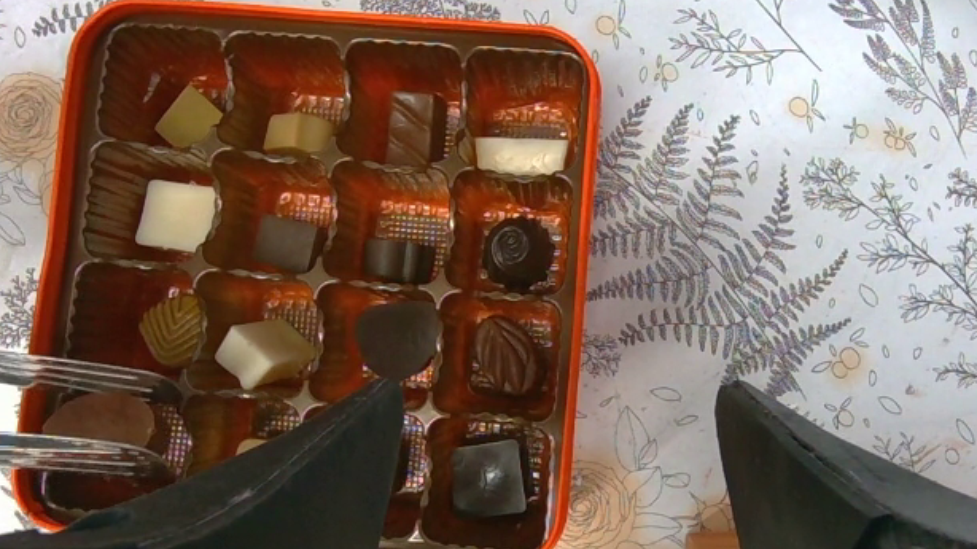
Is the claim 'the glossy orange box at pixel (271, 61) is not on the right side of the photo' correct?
Yes.
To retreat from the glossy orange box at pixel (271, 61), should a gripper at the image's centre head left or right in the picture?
Right.
